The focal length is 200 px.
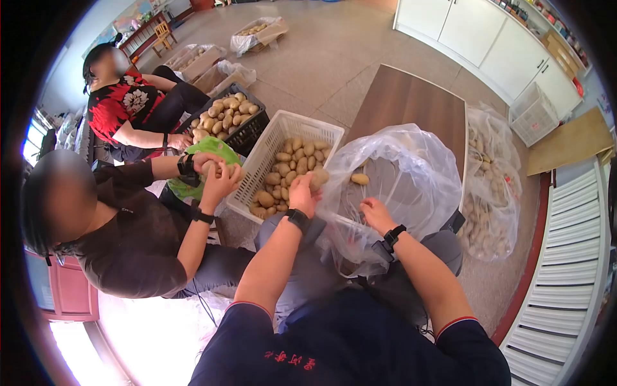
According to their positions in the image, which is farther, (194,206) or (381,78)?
(381,78)

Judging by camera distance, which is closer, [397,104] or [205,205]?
[205,205]

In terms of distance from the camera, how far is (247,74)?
3.495 feet

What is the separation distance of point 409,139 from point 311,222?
0.494 m

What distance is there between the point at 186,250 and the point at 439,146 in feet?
2.667

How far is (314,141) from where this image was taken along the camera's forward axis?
0.881 m

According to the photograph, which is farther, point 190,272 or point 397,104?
point 397,104

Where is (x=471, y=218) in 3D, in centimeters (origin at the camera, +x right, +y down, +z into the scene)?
(84.1, 9.4, 89.0)

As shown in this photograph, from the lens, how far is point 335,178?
25.28 inches

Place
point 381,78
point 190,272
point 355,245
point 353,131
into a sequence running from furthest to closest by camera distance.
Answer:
1. point 381,78
2. point 353,131
3. point 355,245
4. point 190,272

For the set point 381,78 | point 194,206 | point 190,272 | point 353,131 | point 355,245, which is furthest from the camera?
point 381,78

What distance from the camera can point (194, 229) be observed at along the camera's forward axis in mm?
419

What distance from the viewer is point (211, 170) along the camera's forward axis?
1.566ft

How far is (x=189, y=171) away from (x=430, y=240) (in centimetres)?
78.3

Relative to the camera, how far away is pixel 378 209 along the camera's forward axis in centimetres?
53.9

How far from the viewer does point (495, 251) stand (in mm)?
831

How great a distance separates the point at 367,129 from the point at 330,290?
0.607m

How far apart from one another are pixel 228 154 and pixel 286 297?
1.951ft

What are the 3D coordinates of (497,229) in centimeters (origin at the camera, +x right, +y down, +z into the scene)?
(101.0, 15.9, 80.4)

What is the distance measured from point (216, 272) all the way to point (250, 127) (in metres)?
0.644

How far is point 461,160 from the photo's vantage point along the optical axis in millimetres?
725

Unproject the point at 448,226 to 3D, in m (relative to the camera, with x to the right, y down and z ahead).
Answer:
(0.480, 0.091, 0.646)

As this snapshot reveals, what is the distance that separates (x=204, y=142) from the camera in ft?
2.064
